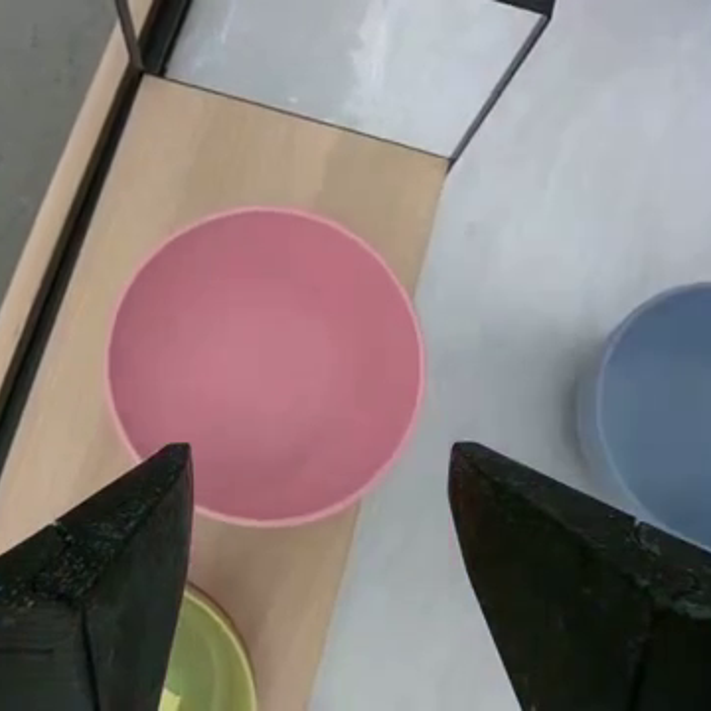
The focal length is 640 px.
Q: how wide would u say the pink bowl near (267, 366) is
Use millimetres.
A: 146
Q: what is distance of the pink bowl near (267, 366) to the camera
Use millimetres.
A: 363
